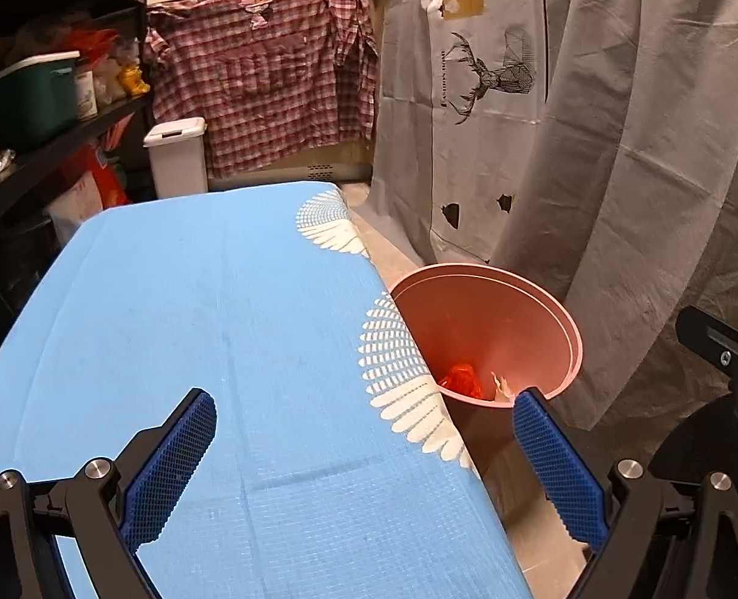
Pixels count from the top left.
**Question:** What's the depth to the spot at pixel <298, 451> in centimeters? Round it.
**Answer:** Its depth is about 25 cm.

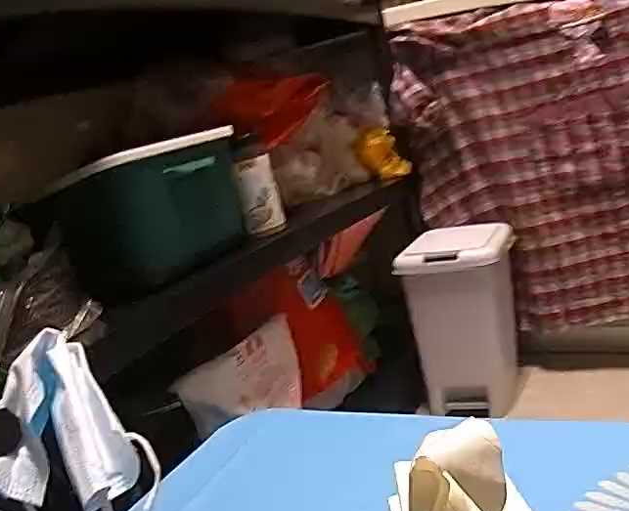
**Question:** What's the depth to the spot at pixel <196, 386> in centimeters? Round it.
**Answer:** Its depth is about 75 cm.

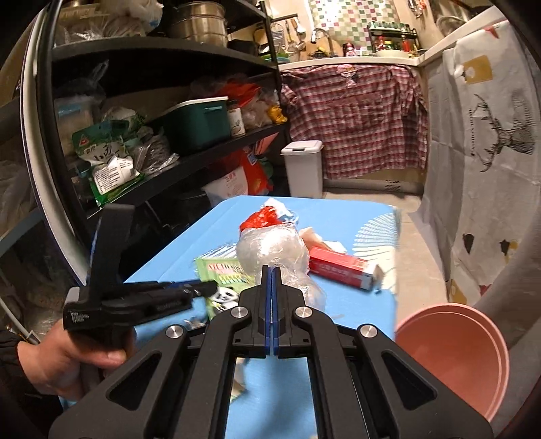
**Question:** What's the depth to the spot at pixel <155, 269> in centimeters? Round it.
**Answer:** Its depth is about 37 cm.

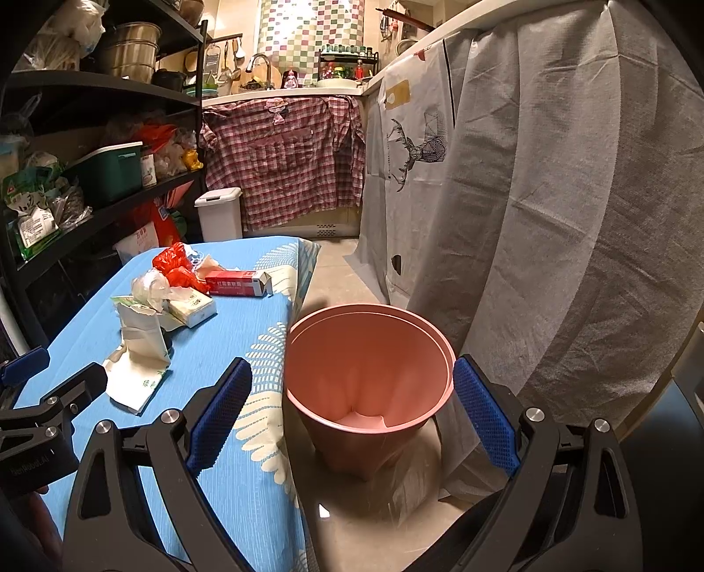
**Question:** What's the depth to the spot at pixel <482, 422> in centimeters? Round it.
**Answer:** Its depth is about 8 cm.

